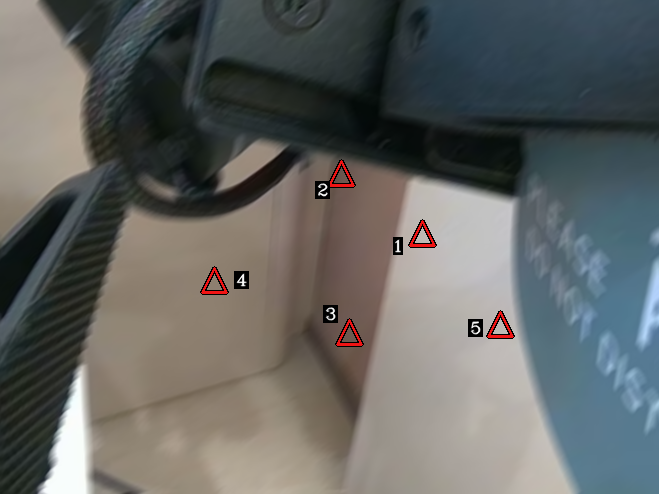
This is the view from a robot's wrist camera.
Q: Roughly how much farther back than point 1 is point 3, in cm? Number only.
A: 49
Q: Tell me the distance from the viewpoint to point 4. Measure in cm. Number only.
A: 106
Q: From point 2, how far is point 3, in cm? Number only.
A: 26
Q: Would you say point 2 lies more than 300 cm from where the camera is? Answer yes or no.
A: No.
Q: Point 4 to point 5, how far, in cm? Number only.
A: 55
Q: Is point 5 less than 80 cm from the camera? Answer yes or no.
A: Yes.
